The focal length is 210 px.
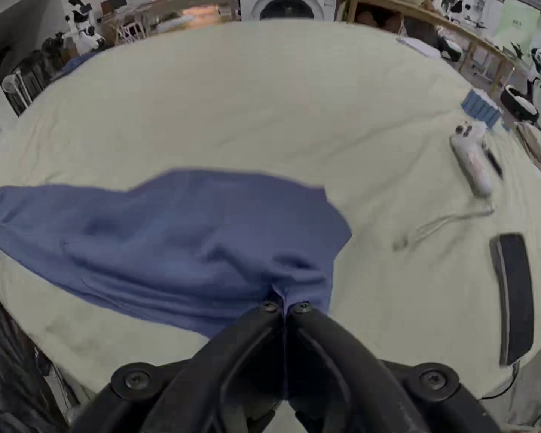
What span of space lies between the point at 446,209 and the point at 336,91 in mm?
236

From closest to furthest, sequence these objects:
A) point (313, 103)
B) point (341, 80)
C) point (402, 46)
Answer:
point (313, 103)
point (341, 80)
point (402, 46)

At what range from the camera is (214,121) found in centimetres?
25.7

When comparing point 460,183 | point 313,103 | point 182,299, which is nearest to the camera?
point 182,299

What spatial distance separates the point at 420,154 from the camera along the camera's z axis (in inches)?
8.75

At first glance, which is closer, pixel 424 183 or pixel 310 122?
pixel 424 183

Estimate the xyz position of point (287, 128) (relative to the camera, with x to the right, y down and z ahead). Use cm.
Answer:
(2.0, -10.8, 24.4)

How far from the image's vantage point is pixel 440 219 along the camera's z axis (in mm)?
178

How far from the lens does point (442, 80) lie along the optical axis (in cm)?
36.1

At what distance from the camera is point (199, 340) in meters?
0.14

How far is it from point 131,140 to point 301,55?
0.37m

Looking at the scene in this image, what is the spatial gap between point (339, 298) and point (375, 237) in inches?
2.53

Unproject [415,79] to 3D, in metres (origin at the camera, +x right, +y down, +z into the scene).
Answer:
(0.327, -0.307, 0.336)

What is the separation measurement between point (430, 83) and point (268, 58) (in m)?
0.39

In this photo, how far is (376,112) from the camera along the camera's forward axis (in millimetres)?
261

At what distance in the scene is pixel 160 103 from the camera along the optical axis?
11.41 inches

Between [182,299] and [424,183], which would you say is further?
[424,183]

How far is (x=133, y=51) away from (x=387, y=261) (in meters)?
0.99

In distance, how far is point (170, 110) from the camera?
0.28m

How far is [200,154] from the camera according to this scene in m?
0.23

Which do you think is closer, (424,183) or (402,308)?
(402,308)

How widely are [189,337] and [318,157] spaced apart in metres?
0.21

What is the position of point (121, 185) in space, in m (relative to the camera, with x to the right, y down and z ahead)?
(-0.181, -0.034, 0.215)
